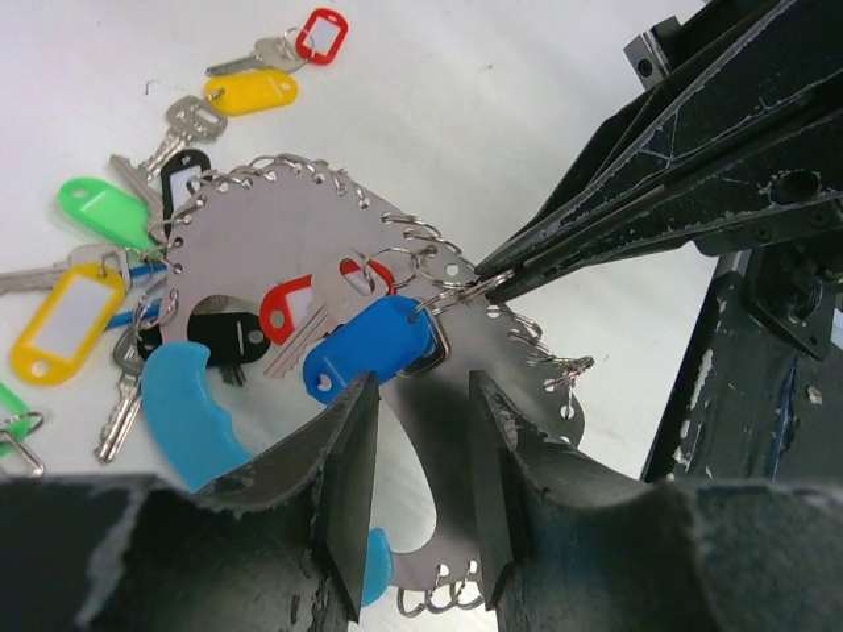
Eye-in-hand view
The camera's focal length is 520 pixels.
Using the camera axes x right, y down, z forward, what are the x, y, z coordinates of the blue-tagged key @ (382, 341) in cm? [-1.4, 0.8, 15.7]
